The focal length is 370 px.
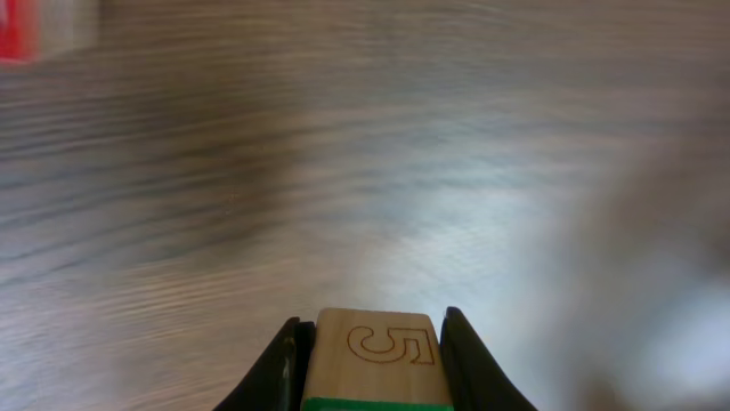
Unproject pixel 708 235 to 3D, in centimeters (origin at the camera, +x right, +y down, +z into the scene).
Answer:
(19.6, 1.7, 21.0)

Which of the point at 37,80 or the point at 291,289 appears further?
the point at 291,289

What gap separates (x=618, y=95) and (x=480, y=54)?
6.6cm

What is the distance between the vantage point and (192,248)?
11.0 centimetres

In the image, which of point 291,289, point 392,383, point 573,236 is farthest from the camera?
point 573,236

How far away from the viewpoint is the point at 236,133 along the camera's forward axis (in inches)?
3.92

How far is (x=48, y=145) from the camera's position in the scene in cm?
8.7

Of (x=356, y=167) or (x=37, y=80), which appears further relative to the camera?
(x=356, y=167)

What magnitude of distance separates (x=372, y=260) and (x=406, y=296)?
0.026 metres

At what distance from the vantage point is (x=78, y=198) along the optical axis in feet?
0.308

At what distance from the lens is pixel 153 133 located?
0.093 meters

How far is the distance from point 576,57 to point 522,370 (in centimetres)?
16.9

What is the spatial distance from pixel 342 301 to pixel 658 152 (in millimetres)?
151

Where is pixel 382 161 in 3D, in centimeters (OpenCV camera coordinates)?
(0.5, -1.4, 11.8)

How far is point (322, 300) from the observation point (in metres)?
0.137

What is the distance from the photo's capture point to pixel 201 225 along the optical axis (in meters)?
0.108

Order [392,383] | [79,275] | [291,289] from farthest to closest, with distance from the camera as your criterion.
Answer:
[291,289] → [79,275] → [392,383]

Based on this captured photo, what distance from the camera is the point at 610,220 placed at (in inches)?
6.78

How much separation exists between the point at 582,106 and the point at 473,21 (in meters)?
0.058

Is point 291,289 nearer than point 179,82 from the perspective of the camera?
No

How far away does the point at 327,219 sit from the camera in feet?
0.399

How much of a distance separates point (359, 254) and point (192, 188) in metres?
0.059

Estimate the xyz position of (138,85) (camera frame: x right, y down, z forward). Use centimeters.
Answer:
(-5.4, -2.9, 8.7)
